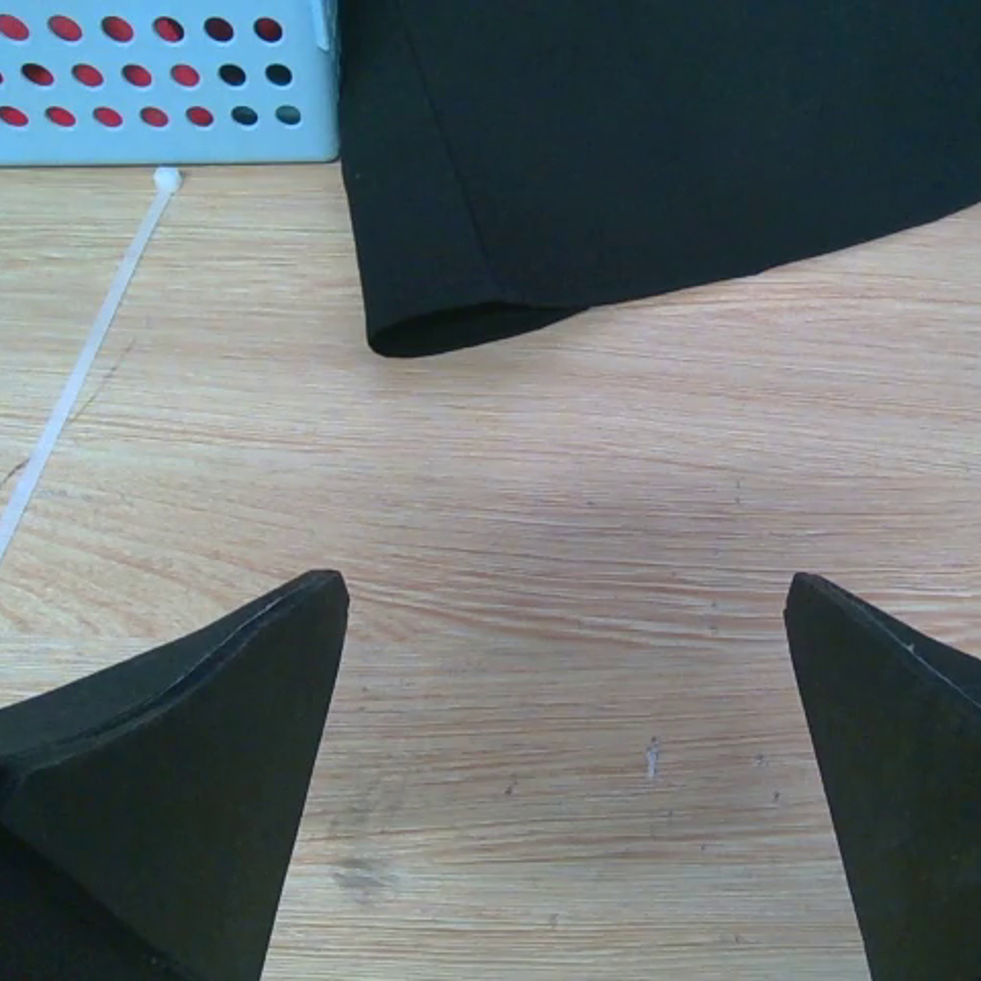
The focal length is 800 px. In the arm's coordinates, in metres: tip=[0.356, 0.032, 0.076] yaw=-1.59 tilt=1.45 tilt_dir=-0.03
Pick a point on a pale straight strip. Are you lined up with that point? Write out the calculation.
Pale straight strip: pixel (168, 178)
Where the gripper would land if lowered straight down: (529, 697)
Offset right in the picture ≈ -0.136 m
Offset up in the picture ≈ 0.186 m
Picture right, in the arm's axes = (cos(yaw), sin(yaw)) = (cos(-1.59), sin(-1.59)) = (-0.019, -1.000)
Picture up, in the arm's axes = (-sin(yaw), cos(yaw)) = (1.000, -0.019)
Move = offset right * picture right + offset up * picture up = -0.136 * (-0.019, -1.000) + 0.186 * (1.000, -0.019) = (0.189, 0.132) m
New position = tip + move = (0.356, 0.032) + (0.189, 0.132) = (0.545, 0.164) m
Distance to move = sqrt(0.189^2 + 0.132^2) = 0.231 m
Lined up (within 0.02 m)? 0.231 >= 0.02, so no
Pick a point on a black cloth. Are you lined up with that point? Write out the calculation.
Black cloth: pixel (554, 158)
Where the gripper would land if lowered straight down: (529, 697)
Offset right in the picture ≈ 0.005 m
Offset up in the picture ≈ 0.180 m
Picture right, in the arm's axes = (cos(yaw), sin(yaw)) = (cos(-1.59), sin(-1.59)) = (-0.019, -1.000)
Picture up, in the arm's axes = (-sin(yaw), cos(yaw)) = (1.000, -0.019)
Move = offset right * picture right + offset up * picture up = 0.005 * (-0.019, -1.000) + 0.180 * (1.000, -0.019) = (0.180, -0.008) m
New position = tip + move = (0.356, 0.032) + (0.180, -0.008) = (0.536, 0.024) m
Distance to move = sqrt(0.180^2 + (-0.008)^2) = 0.180 m
Lined up (within 0.02 m)? 0.180 >= 0.02, so no
